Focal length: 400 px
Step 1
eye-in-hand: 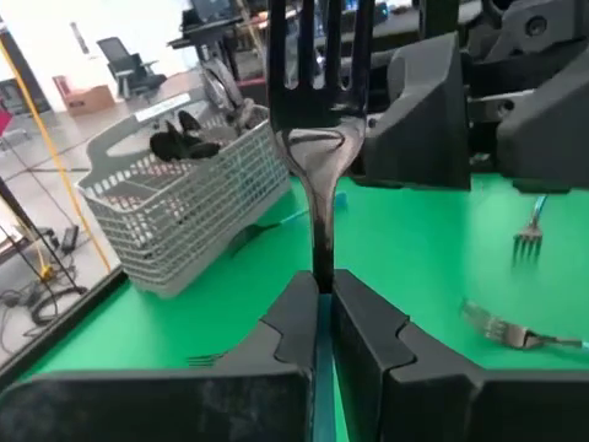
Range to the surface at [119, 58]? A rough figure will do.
502 cm

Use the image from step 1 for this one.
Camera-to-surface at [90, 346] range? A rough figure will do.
47 cm

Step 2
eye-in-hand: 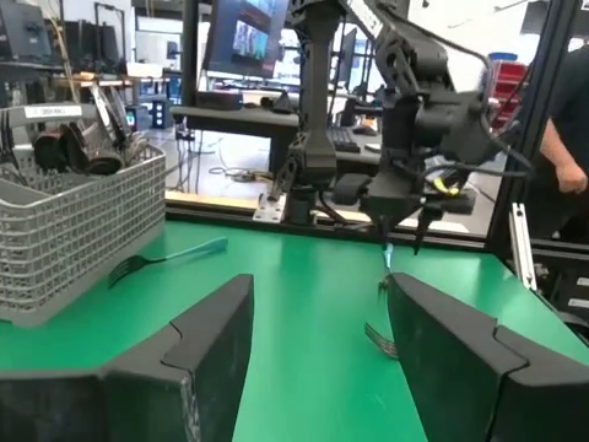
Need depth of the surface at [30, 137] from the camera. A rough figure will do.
47 cm

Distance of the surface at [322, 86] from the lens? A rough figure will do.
66 cm

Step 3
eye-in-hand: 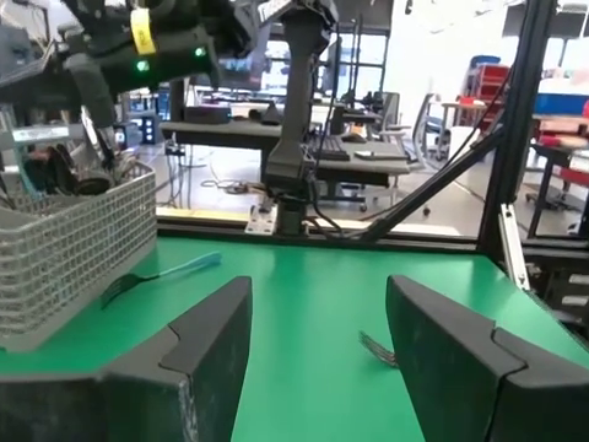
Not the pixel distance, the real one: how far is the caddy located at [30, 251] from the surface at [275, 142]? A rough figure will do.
89 cm

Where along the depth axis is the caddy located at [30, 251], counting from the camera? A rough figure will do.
38 cm

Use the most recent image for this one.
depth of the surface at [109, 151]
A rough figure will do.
63 cm

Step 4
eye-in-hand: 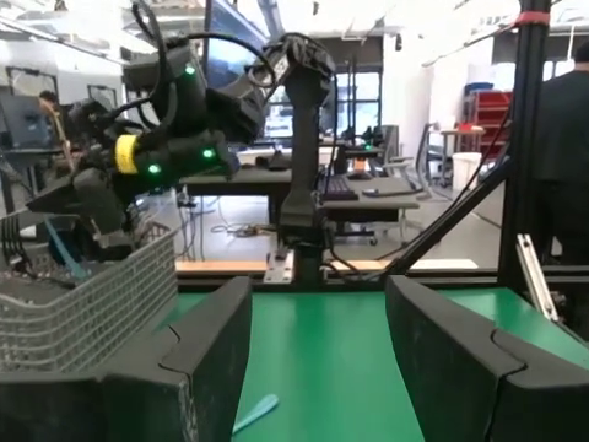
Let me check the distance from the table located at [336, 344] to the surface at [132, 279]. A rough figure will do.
29 cm

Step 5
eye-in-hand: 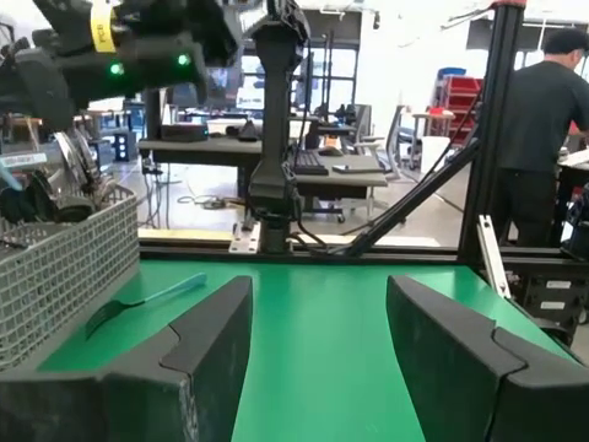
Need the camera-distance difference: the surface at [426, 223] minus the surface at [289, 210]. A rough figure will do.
292 cm

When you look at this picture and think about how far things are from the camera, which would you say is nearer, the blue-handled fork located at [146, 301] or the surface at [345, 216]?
the blue-handled fork located at [146, 301]

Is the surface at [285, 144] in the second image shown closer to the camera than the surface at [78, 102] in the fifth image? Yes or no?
no

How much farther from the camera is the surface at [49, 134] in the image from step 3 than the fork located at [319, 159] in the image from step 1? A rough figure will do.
41 cm

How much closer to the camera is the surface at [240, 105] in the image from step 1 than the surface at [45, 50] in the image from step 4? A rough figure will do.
427 cm

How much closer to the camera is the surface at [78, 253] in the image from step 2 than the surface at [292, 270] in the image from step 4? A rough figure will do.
30 cm

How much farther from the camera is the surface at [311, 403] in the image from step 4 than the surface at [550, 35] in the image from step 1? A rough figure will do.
29 cm

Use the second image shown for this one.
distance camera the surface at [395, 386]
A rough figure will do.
38 cm

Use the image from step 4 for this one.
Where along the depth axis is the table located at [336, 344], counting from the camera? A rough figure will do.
54 cm

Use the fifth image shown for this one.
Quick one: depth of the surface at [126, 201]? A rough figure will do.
59 cm

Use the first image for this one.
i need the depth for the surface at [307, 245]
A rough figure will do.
54 cm

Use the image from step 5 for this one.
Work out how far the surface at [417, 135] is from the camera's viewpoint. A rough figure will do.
474 cm

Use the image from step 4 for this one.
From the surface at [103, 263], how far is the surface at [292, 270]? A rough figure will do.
34 cm

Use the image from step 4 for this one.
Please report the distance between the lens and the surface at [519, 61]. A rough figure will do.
64 cm

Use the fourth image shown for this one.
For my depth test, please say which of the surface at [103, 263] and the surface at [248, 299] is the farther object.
the surface at [103, 263]

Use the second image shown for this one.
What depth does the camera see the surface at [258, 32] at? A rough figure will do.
142 cm

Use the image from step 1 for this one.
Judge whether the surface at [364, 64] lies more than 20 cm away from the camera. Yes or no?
no

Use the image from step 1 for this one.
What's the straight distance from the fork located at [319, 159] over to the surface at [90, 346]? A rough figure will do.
48 cm

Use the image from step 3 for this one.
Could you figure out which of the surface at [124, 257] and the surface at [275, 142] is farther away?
the surface at [275, 142]

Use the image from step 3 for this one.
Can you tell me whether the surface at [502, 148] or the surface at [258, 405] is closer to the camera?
the surface at [258, 405]

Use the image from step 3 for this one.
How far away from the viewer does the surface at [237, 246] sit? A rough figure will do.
70 cm

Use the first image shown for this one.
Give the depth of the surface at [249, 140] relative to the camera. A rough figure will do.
59 cm

